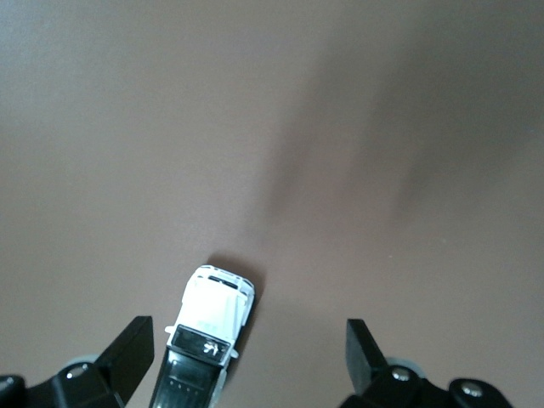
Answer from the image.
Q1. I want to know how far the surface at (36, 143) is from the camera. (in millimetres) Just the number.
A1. 271

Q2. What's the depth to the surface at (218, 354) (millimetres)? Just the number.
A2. 244

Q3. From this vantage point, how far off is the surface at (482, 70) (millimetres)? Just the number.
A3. 220

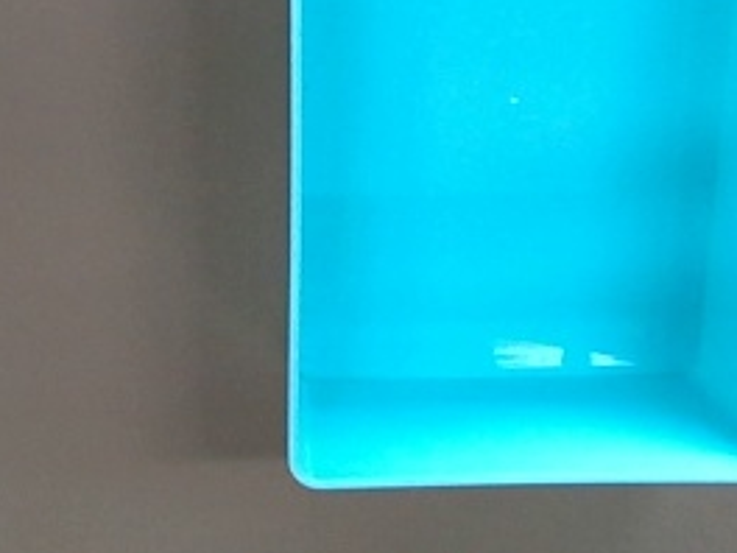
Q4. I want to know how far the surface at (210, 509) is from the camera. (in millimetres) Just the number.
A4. 622

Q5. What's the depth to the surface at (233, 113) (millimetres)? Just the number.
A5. 554

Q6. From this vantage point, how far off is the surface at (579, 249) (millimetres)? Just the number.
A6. 604

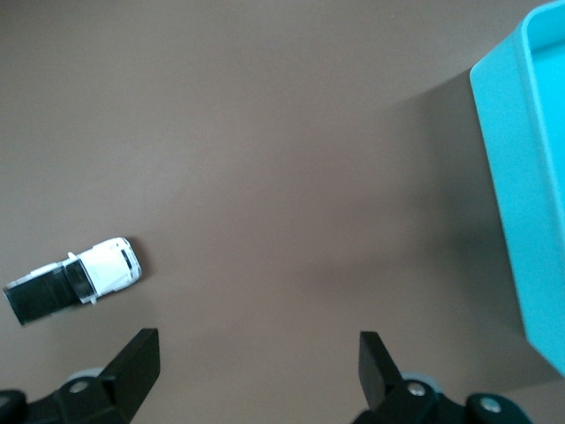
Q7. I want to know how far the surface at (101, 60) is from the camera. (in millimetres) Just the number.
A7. 362

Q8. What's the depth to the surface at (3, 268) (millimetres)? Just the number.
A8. 398

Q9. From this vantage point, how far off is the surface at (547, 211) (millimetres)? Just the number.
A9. 273

